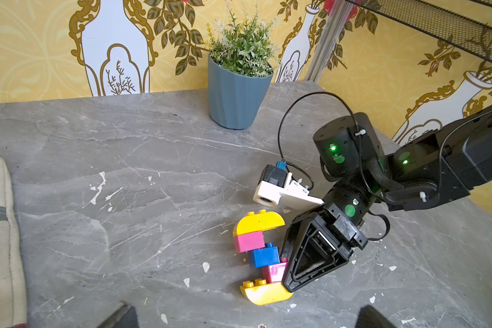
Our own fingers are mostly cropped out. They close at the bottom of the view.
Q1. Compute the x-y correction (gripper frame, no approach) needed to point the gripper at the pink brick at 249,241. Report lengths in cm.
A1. Right: 0.7 centimeters / down: 7.9 centimeters.

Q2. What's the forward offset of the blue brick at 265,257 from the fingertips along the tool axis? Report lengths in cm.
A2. 13.6 centimeters.

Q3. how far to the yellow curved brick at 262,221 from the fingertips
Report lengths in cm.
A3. 17.1 centimeters.

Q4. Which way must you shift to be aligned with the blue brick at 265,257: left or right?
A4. Right.

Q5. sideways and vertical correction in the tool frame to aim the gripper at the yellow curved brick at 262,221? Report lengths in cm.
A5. Right: 2.3 centimeters / down: 6.3 centimeters.

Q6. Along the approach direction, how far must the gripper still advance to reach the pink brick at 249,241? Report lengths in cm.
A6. 14.4 centimeters.

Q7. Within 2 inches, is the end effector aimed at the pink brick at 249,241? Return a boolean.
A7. False

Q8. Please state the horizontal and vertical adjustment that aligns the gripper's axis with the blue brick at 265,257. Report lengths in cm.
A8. Right: 2.5 centimeters / down: 9.3 centimeters.

